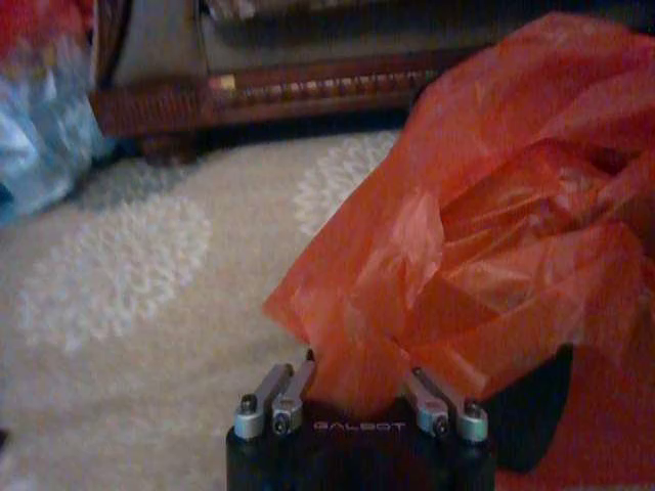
How far off is the spot at pixel (x=27, y=331) from whoever took this picture? No need to be exact. Tell me briefly.
Answer:
The camera is 53 cm from the spot at pixel (x=27, y=331).
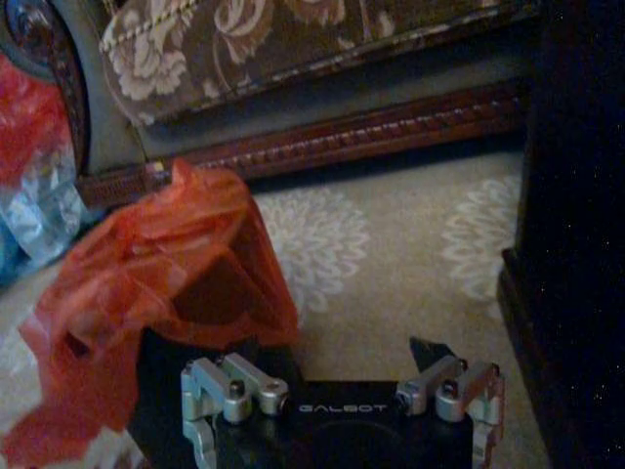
How far off is the spot at pixel (x=408, y=284) from whoever took this picture? No need to be exact. Tell me briefly.
Answer:
The camera is 60 cm from the spot at pixel (x=408, y=284).
